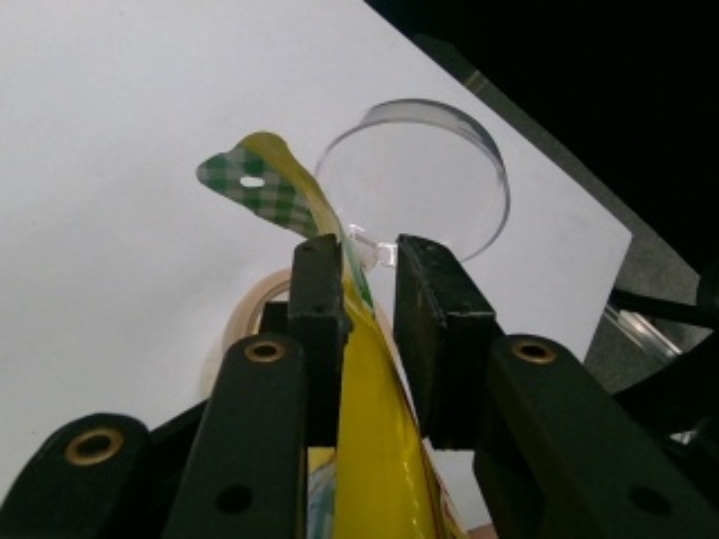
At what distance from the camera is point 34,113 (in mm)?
296

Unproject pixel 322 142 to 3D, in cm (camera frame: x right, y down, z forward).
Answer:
(-3.0, -10.0, 38.2)

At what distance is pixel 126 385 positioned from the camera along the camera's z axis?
0.859 feet

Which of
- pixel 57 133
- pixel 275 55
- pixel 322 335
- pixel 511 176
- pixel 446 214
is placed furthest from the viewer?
pixel 511 176

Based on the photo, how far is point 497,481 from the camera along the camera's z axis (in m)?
0.073

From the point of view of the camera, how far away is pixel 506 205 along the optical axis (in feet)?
0.636

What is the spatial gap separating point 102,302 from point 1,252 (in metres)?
0.062

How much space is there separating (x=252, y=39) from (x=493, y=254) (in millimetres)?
264

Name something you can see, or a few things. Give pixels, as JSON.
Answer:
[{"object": "clear round lid", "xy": [416, 178]}]

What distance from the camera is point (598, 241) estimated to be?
46.3cm

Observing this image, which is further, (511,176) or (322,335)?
(511,176)

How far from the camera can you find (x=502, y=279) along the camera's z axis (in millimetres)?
401

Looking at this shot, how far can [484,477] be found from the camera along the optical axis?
78 millimetres

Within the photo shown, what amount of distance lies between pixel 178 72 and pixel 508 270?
0.300 metres

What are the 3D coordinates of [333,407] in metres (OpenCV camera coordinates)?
(-0.004, 0.023, 0.082)

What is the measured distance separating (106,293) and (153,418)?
78mm

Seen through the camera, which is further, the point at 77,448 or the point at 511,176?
the point at 511,176

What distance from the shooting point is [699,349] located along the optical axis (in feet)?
1.497
